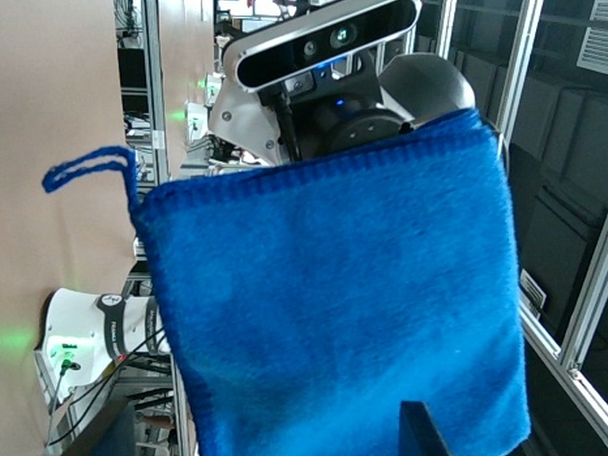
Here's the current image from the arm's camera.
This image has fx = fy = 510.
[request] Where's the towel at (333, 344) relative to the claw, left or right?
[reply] right
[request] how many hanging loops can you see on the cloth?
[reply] just one
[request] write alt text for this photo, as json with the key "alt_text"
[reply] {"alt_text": "a blue cloth with a corner loop held up in front of a robot arm with a camera, in a workspace with metal frames"}
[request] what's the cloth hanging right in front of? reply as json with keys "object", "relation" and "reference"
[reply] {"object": "cloth", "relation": "in front of", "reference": "robot arm with a camera on it"}
